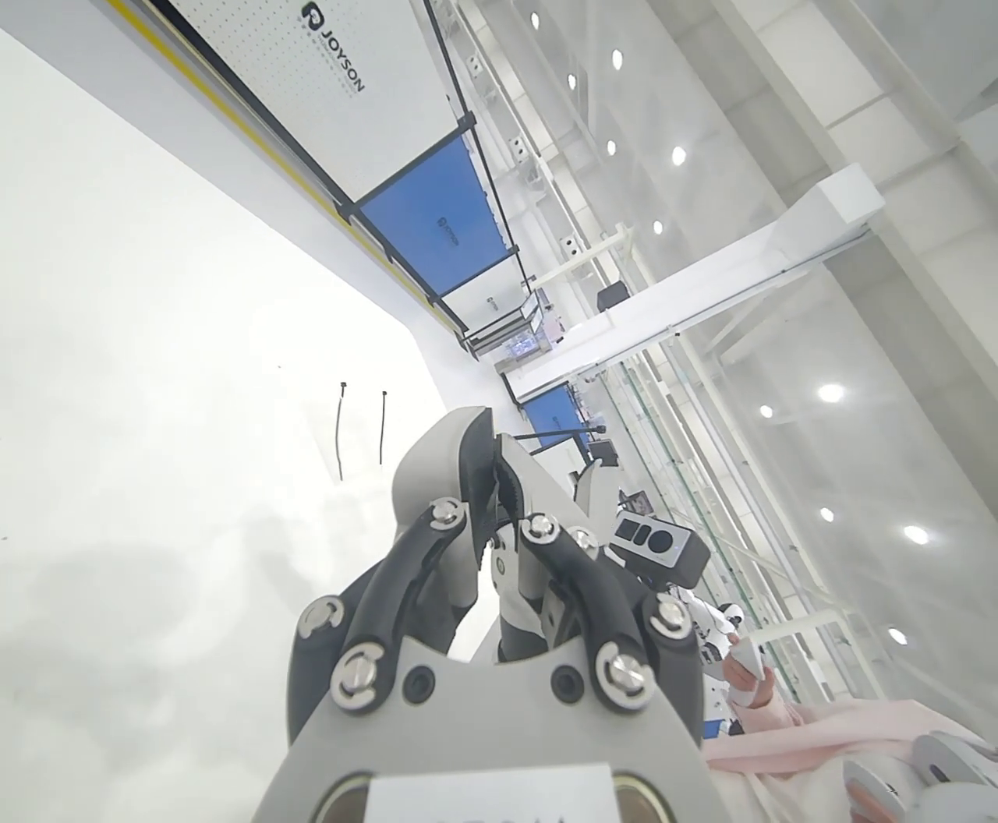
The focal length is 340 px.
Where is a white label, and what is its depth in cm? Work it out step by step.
Location: (563, 792)
Edges: (369, 793), (614, 793)
Size in pixels = 614 - 369 = 245 px
Physical size ≈ 3.4 cm
Depth = focal length * physical size / size in pixels = 340 * 3.4 / 245 = 4.7 cm
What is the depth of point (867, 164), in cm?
223.8
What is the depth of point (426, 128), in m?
1.571
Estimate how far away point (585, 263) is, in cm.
416.0
